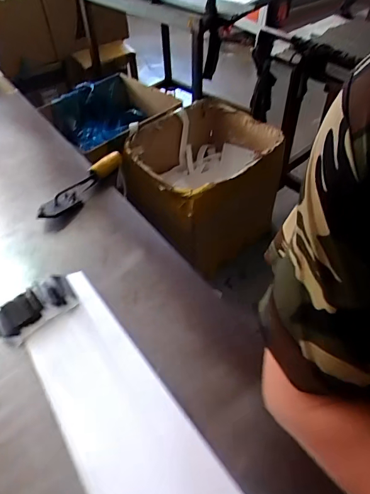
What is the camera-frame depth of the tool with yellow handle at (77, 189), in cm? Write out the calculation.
Opposite edges: (38, 218), (120, 153)
Actual size across the line of sight ≈ 24.5 cm
Apparent size = sqrt((120 - 38)^2 + (218 - 153)^2) = 105 px
Focal length ≈ 380 px
Depth = focal length * actual size / apparent size = 380 * 24.5 / 105 = 88.7 cm
